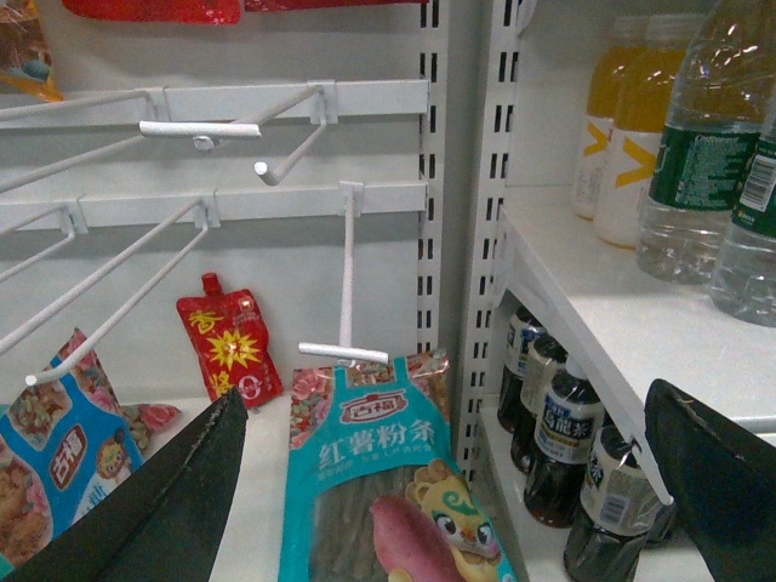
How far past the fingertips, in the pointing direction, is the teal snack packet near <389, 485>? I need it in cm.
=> 22.2 cm
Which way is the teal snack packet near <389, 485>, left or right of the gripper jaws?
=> left
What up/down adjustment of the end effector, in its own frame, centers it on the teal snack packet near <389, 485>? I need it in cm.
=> down 29.8 cm
